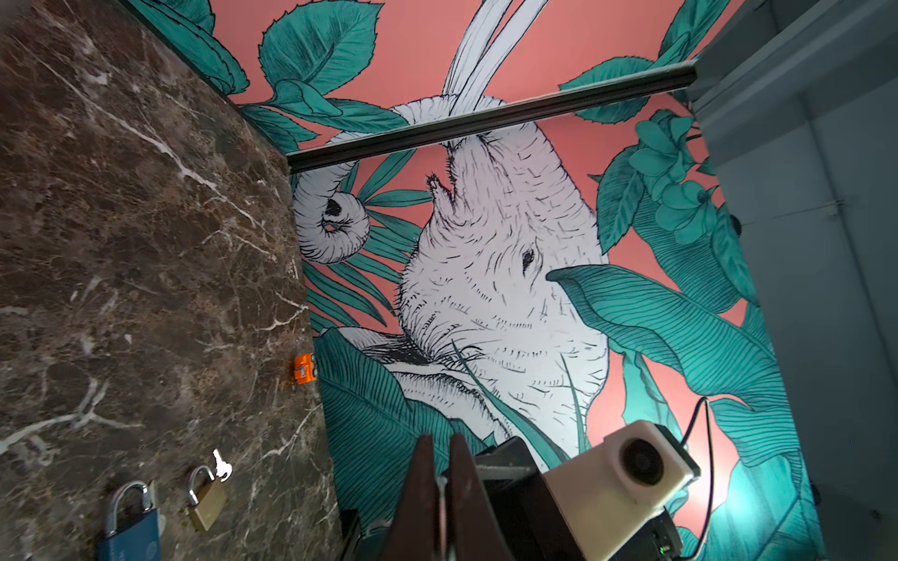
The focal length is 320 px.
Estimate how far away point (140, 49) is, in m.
0.335
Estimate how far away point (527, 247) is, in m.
0.716
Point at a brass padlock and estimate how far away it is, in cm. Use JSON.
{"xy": [207, 499], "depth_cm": 30.2}
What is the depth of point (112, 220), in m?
0.272
